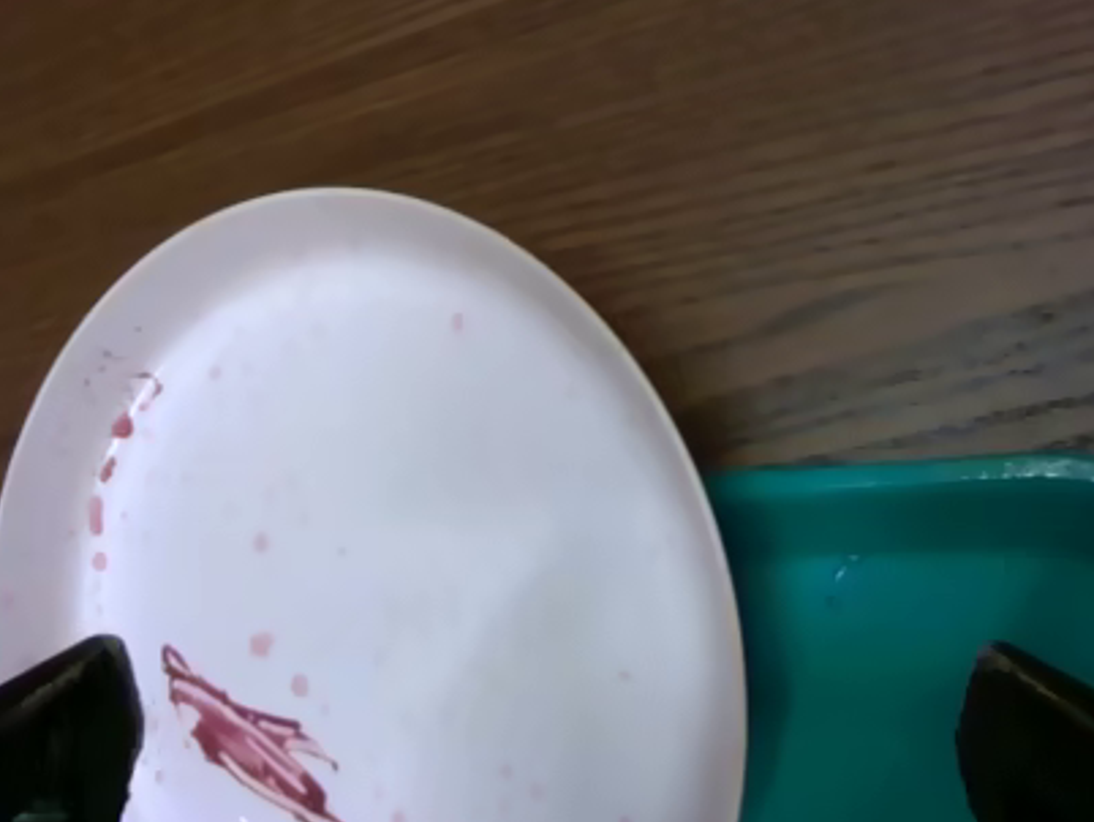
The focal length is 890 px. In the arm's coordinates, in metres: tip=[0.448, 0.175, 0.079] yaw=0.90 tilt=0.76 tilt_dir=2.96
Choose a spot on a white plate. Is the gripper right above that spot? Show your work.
White plate: pixel (387, 504)
Where the gripper would land: (692, 646)
Offset right in the image ≈ -0.072 m
Offset up in the image ≈ 0.026 m
Image right, in the arm's axes = (cos(yaw), sin(yaw)) = (cos(0.90), sin(0.90)) = (0.622, 0.783)
Image up, in the arm's axes = (-sin(yaw), cos(yaw)) = (-0.783, 0.622)
Move = offset right × image right + offset up × image up = -0.072 × (0.622, 0.783) + 0.026 × (-0.783, 0.622) = (-0.065, -0.040) m
Goal = tip + move = (0.448, 0.175) + (-0.065, -0.040) = (0.383, 0.135) m
Length of the move = √((-0.065)² + (-0.040)²) = 0.076 m
Lined up (within 0.02 m)? 0.076 ≥ 0.02, so no
